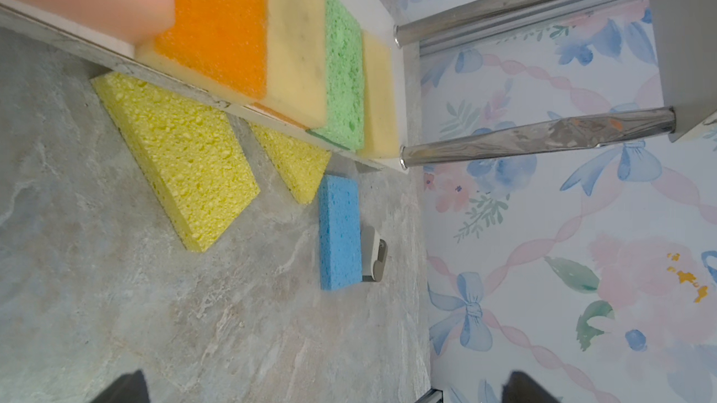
Ignoring sideways offset, the blue sponge at (x=338, y=191) is ahead of the fingertips along the approach axis by 31.9cm.
The left-right offset of the blue sponge at (x=338, y=191) with respect to the end effector is 1.6cm right.
Relative to the jaws, the side-to-side position of the mustard-yellow rectangular foam sponge at (x=179, y=135) is 9.7cm left.
Looking through the camera, the mustard-yellow rectangular foam sponge at (x=179, y=135) is about 24.9cm away.
